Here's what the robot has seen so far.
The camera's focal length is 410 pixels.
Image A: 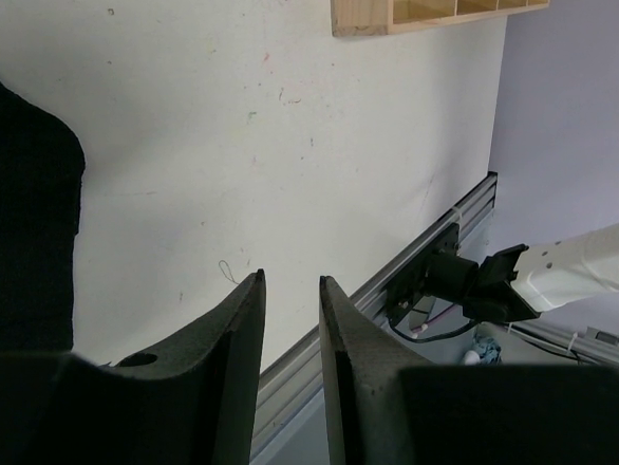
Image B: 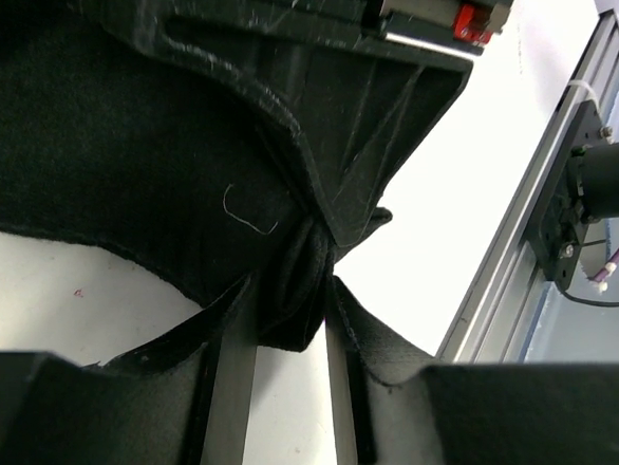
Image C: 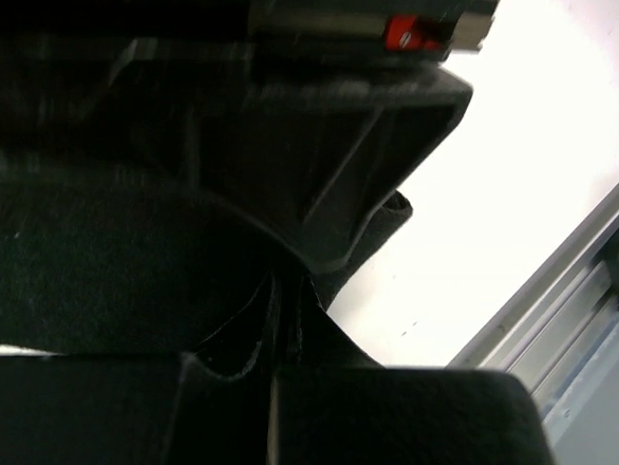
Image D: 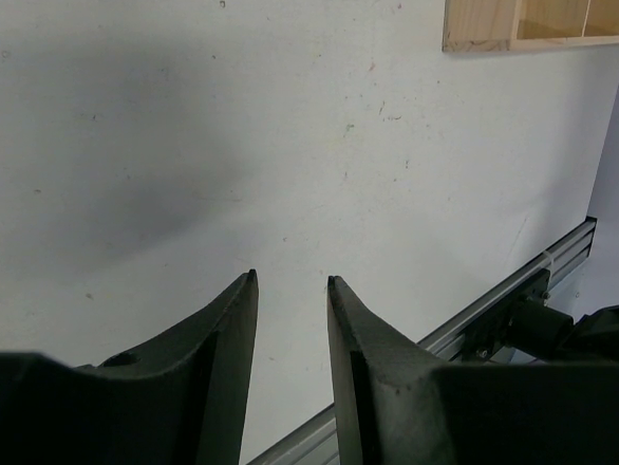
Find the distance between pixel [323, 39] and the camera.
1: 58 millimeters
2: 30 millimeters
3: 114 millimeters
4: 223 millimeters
4
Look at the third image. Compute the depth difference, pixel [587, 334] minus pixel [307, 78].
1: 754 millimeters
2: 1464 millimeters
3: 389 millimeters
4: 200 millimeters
4
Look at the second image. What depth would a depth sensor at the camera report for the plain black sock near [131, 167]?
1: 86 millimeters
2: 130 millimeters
2
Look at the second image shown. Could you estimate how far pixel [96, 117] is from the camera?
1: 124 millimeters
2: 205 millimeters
1
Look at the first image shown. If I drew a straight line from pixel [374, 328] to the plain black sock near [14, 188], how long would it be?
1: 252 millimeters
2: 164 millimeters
2
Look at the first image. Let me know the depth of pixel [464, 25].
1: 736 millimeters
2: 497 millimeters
2
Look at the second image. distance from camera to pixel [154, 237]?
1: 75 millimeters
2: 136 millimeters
2
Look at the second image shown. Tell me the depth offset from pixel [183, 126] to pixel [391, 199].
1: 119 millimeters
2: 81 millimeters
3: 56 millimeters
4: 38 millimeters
2
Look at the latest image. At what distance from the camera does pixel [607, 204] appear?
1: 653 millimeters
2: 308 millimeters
1
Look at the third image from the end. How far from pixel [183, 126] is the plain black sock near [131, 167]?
22 millimeters.
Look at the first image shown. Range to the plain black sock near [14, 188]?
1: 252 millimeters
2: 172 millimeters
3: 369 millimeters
2
